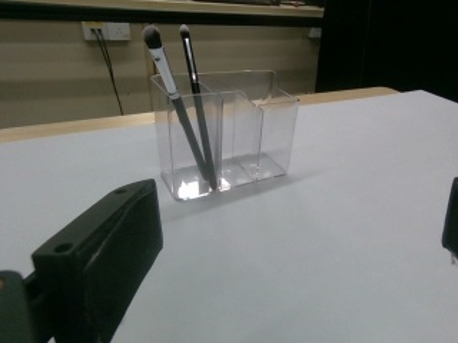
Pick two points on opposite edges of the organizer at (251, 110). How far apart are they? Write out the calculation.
Real size ≈ 12.9 cm
Edges: (158, 138), (294, 130)
Size in the image = sqrt((294 - 158)^2 + (138 - 130)^2) = 136 px
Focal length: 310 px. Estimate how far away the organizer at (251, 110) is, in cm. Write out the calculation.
Distance = focal length * real size / size in the image = 310 * 12.9 / 136 = 29.4 cm
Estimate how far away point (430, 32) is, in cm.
120.8
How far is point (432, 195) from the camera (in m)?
0.340
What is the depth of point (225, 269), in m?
0.226
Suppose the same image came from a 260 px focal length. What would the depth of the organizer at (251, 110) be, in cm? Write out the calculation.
Distance = focal length * real size / size in the image = 260 * 12.9 / 136 = 24.7 cm
